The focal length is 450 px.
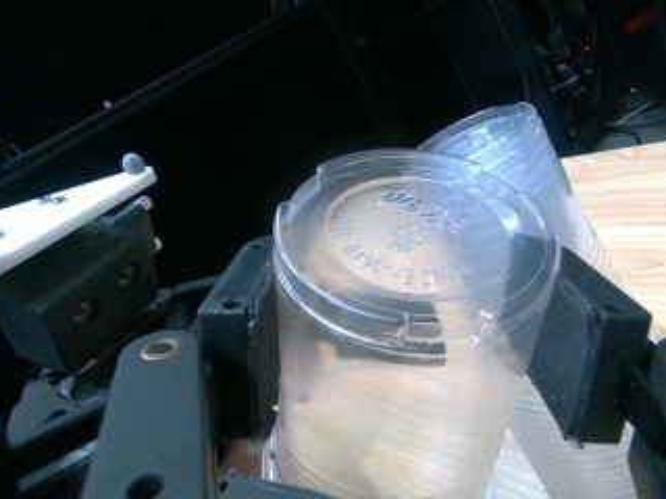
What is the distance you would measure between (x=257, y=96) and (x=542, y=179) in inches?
50.07

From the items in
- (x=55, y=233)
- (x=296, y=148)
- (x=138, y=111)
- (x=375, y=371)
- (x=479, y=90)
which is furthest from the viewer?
(x=479, y=90)

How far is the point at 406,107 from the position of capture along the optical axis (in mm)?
1564

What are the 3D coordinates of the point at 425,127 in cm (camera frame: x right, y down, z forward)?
(33.5, -43.9, 161.4)

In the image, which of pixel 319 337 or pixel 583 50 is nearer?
pixel 319 337

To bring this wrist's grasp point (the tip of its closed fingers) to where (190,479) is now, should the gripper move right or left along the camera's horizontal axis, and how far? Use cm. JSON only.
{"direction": "left", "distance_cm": 2.8}

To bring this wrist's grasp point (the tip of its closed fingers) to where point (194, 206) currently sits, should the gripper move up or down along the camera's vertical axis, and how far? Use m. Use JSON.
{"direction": "up", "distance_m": 0.118}

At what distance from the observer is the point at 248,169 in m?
1.285

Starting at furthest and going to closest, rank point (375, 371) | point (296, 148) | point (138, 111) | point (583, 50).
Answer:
1. point (583, 50)
2. point (296, 148)
3. point (138, 111)
4. point (375, 371)

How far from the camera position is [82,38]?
1.119 m

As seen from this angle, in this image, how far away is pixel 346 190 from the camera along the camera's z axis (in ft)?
0.283

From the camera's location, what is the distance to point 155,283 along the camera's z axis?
0.171 m

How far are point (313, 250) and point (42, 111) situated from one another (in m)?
1.240

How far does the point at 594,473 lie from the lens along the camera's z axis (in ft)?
0.576

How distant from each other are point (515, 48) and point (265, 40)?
2.615ft

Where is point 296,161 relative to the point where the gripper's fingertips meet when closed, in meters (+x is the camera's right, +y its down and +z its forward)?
(-0.122, -0.274, 1.262)

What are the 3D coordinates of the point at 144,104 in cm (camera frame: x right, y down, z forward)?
(-46.6, -35.9, 114.2)

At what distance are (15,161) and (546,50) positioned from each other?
1.719m

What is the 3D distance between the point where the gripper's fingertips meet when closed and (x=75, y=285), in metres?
0.095

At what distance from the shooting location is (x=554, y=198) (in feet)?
0.463

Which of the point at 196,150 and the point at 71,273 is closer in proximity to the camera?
the point at 71,273

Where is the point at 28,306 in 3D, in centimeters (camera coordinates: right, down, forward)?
(-8.5, 1.6, 12.9)

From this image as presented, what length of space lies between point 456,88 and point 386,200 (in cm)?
169.0

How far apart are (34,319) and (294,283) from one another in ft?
0.324

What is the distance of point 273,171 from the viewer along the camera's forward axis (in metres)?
1.329

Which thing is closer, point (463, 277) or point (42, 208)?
point (463, 277)

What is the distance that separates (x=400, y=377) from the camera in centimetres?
7.0
